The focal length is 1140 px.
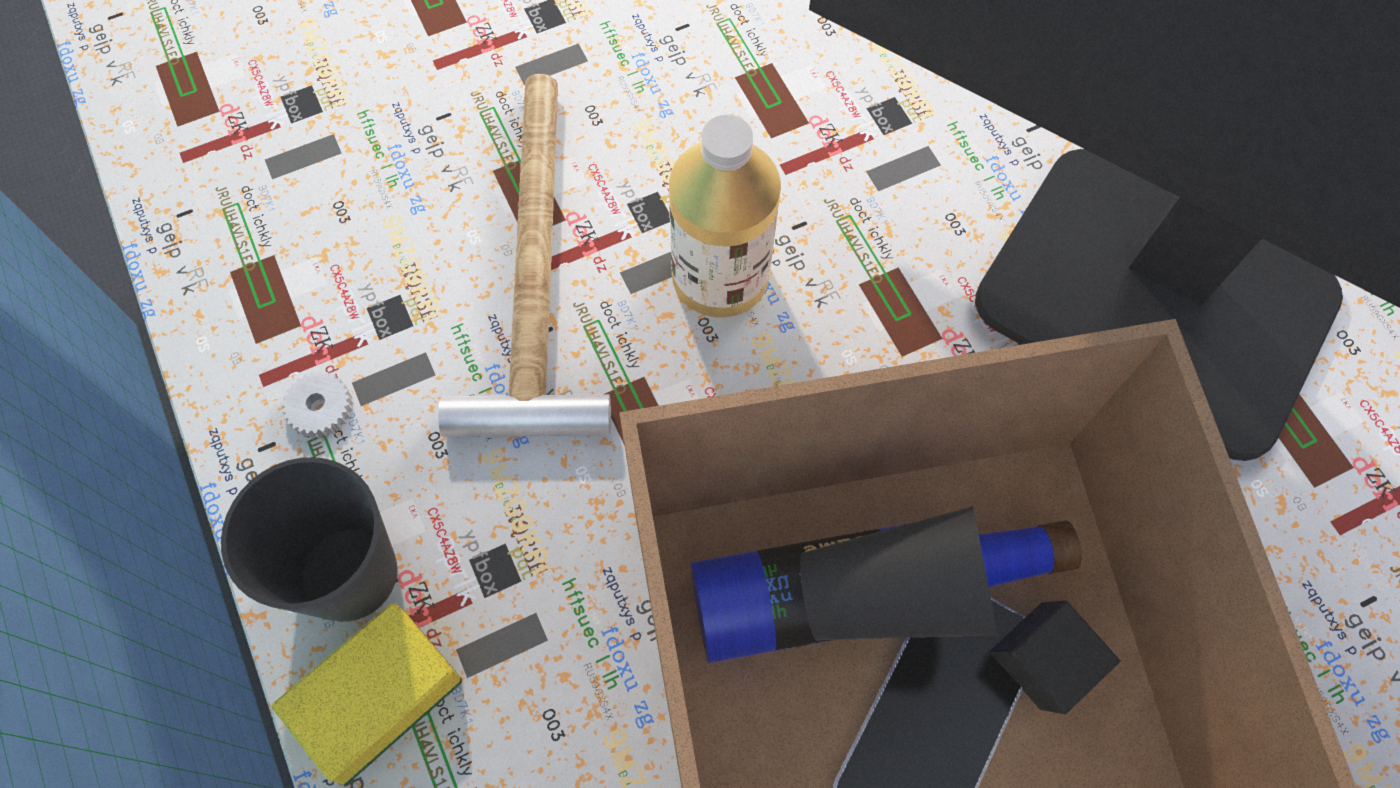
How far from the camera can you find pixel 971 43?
0.697 meters

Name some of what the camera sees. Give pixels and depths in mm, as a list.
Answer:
- hammer (530, 306): 768 mm
- gear (312, 393): 758 mm

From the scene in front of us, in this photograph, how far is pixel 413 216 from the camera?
825mm

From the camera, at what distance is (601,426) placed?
740mm

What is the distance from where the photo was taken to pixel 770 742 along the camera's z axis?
2.235 feet

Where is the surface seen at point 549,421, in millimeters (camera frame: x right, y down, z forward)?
(-98, 18, 738)

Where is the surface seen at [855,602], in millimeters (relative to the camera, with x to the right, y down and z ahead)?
(82, 110, 598)

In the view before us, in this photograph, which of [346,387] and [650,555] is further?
[346,387]

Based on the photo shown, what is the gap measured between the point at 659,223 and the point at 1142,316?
13.56 inches

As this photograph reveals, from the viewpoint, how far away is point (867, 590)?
0.596 meters

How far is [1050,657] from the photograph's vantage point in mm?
651

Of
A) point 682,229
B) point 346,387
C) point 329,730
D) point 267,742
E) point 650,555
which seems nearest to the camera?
point 650,555

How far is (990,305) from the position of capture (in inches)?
31.05

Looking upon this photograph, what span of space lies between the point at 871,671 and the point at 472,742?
9.66 inches

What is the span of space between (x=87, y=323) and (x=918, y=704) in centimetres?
132.2

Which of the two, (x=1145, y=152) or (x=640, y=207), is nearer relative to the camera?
(x=1145, y=152)

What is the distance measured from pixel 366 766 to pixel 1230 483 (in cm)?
50.6

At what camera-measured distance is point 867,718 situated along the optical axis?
2.231 ft
